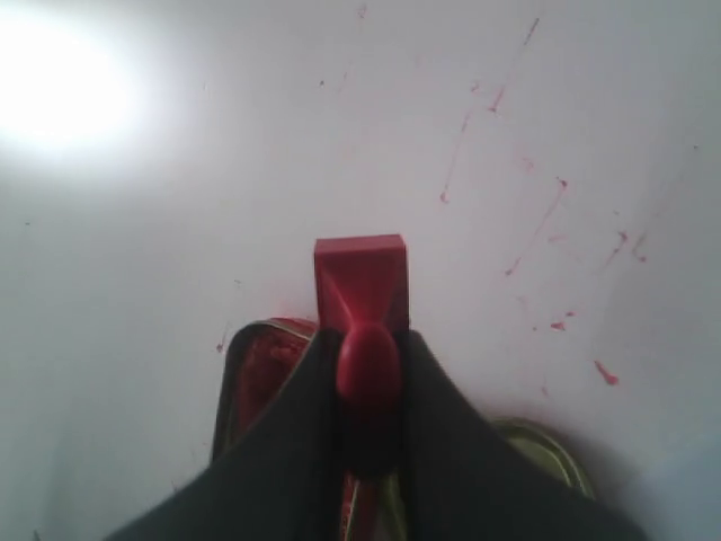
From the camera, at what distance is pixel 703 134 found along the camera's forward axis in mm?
171

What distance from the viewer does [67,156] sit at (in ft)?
1.22

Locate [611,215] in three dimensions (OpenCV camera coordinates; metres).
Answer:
(0.083, -0.010, 0.184)

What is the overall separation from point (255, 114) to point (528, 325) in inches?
6.54

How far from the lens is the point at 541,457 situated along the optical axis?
189 millimetres

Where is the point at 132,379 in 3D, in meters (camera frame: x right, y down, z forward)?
(-0.131, 0.078, 0.324)

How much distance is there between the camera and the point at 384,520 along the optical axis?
224 millimetres

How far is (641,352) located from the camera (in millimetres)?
177

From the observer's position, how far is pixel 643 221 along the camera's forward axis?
0.586ft

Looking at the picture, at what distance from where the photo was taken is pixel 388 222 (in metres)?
0.23

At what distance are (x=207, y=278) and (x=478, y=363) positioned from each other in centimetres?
15.2

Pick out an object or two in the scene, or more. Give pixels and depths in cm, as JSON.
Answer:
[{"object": "red stamp", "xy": [361, 285], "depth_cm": 11.0}, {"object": "ink tin", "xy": [252, 361], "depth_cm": 25.9}]

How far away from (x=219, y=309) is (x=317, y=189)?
0.09 m

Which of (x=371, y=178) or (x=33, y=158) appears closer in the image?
(x=371, y=178)

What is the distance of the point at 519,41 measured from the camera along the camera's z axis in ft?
0.67

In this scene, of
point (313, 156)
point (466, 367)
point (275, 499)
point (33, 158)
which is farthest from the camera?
point (33, 158)

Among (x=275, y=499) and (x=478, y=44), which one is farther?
(x=478, y=44)

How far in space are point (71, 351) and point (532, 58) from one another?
0.32 m
